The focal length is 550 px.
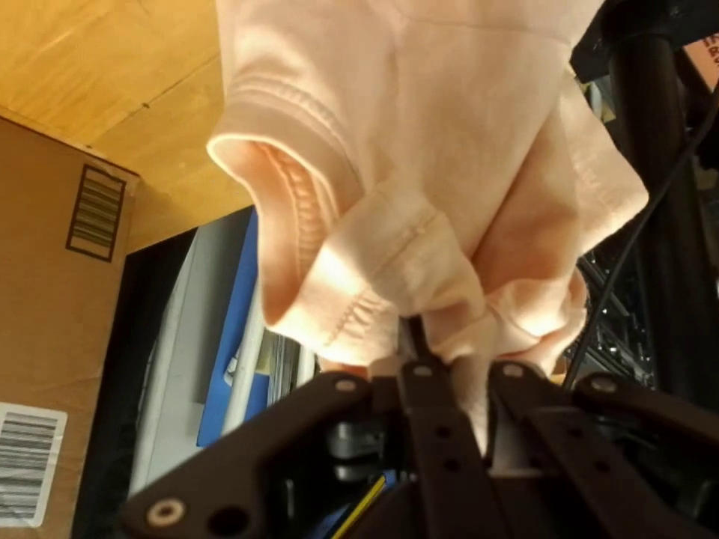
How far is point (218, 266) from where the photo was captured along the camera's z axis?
1.348 metres

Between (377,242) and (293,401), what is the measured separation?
2.04 inches

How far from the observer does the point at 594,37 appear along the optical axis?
300 mm

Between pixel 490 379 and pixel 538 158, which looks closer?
pixel 490 379

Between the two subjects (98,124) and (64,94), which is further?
(98,124)

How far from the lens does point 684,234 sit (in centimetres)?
24.1

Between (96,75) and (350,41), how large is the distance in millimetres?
278

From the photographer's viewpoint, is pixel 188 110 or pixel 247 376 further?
pixel 247 376

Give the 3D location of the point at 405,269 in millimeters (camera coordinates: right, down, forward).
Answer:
(12, 0, 149)

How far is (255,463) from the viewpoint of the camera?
3.70 inches

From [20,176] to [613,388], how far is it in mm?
437

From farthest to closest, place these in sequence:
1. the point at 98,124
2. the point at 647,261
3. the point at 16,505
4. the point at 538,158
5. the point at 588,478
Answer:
the point at 98,124 → the point at 16,505 → the point at 647,261 → the point at 538,158 → the point at 588,478

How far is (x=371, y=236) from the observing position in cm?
14.7

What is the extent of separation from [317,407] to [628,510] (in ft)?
0.188

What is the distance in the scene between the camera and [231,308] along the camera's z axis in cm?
130.6

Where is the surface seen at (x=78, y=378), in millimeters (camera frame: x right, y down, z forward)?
(-214, 83, 409)

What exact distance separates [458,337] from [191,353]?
1.196 m

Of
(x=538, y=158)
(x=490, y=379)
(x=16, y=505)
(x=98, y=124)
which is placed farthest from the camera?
(x=98, y=124)

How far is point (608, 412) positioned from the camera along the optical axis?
0.119 metres

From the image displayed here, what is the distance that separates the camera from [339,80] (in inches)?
6.17

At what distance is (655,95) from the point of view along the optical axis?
268 mm

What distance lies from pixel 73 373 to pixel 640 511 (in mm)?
419

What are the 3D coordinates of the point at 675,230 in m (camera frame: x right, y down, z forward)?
(0.135, -0.017, 0.242)
